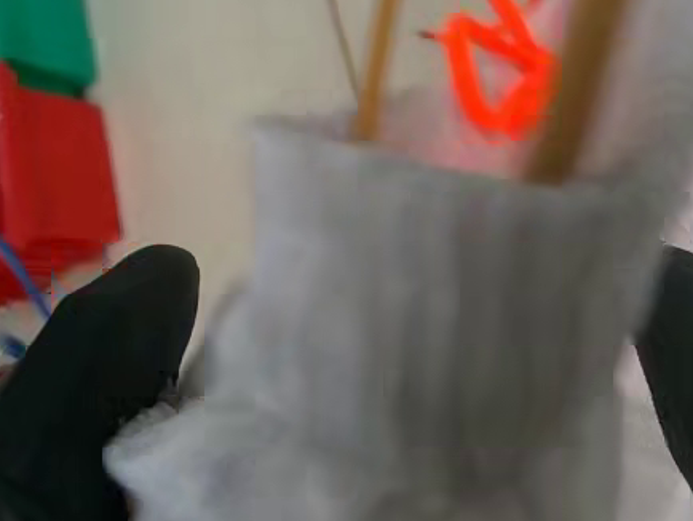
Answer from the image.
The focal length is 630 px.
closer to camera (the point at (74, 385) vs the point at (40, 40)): point at (74, 385)
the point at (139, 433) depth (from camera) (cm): 7.0
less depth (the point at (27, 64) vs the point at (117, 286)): point at (117, 286)
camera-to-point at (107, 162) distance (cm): 42.7
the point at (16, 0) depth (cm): 41.1
